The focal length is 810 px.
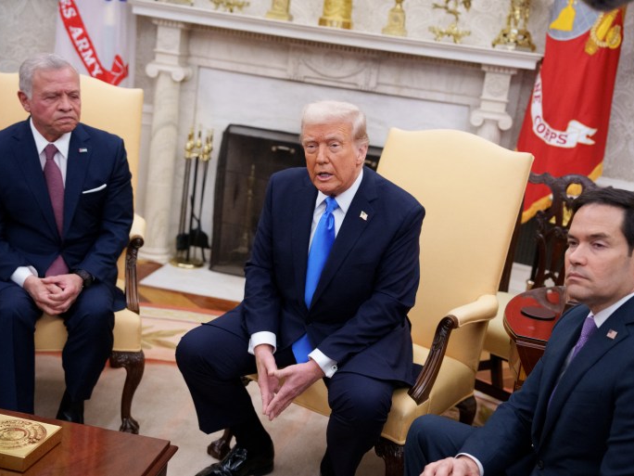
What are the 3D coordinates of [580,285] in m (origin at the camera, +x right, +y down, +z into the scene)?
(0.60, 0.11, 1.85)

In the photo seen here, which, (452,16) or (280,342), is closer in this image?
(280,342)

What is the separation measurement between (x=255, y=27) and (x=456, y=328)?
2.92m

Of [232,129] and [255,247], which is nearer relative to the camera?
[255,247]

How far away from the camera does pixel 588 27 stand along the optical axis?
4283 millimetres

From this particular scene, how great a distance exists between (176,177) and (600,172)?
2724mm

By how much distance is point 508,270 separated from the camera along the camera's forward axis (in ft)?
12.0

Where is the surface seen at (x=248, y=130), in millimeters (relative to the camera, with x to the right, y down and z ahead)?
(-440, -695, 5238)

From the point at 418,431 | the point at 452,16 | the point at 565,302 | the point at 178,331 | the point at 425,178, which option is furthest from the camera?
the point at 452,16

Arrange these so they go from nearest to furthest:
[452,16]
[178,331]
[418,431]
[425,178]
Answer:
[418,431]
[425,178]
[178,331]
[452,16]

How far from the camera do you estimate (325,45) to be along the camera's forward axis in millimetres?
5035

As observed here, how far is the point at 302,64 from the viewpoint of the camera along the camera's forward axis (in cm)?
511

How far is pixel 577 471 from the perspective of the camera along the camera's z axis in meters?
1.85

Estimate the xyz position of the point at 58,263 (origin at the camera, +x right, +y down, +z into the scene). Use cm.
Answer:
(-96, 9, 302)

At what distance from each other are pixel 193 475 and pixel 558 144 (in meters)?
2.76

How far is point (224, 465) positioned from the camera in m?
2.78

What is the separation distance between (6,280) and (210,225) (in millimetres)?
2711

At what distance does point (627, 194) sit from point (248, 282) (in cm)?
136

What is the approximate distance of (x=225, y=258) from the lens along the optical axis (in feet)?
17.8

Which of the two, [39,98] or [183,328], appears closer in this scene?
[39,98]

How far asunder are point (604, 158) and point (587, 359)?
3.15 meters

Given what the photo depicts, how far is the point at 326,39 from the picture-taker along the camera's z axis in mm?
4847

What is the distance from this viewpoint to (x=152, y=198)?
536 centimetres
